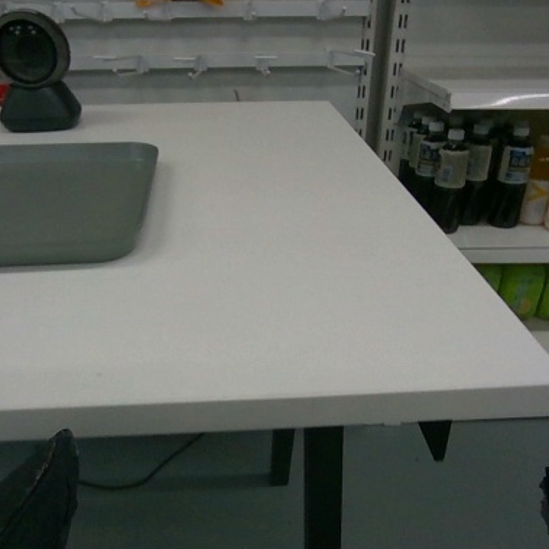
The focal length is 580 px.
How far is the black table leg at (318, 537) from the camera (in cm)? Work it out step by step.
Actual span: about 3.9 cm
Endpoints: (304, 537), (340, 537)
Span in pixels = 340 - 304 = 36 px
Distance = focal length * actual span / span in pixels = 580 * 3.9 / 36 = 62.8 cm
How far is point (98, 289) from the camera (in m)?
0.377
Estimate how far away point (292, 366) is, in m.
0.304
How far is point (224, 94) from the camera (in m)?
1.381
